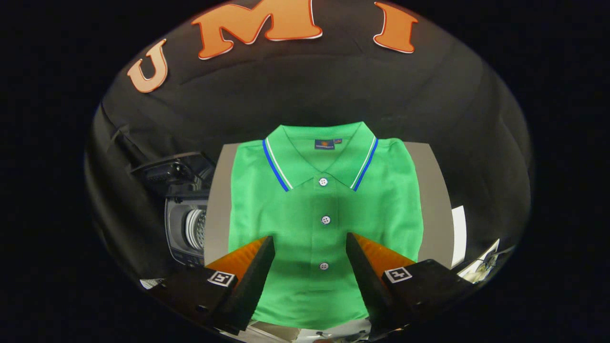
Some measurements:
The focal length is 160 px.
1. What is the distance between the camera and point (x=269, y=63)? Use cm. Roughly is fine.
The camera is 33 cm from point (x=269, y=63).
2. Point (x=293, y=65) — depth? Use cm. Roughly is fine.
Roughly 34 cm from the viewpoint.
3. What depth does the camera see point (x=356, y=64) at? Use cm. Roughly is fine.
Somewhere near 33 cm.
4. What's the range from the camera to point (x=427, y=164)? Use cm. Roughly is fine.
It's roughly 26 cm from the lens.
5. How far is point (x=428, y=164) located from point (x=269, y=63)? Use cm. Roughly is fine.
Somewhere around 52 cm.
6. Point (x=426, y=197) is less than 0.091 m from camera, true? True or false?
False
